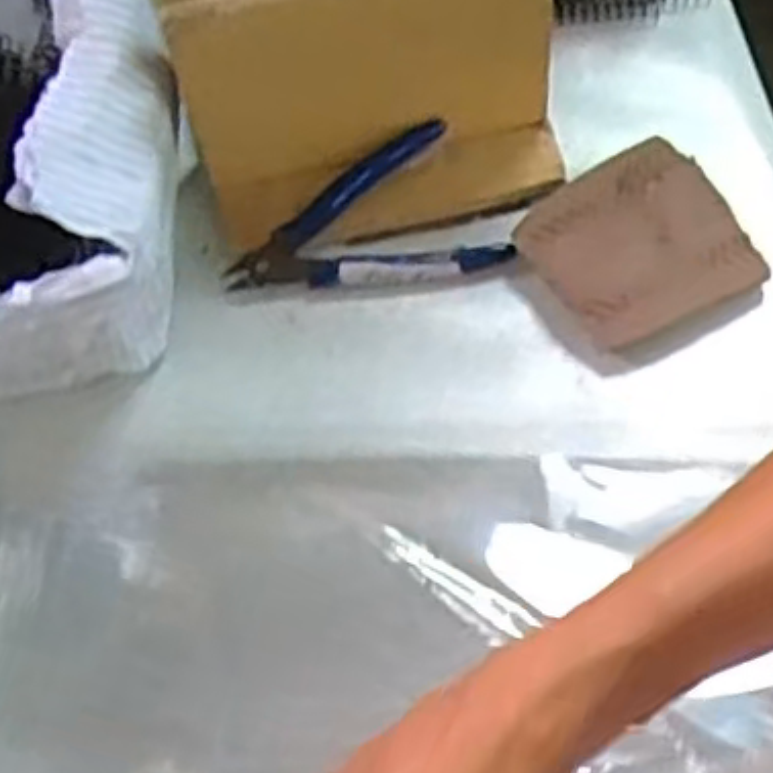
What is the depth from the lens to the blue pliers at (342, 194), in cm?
53.9
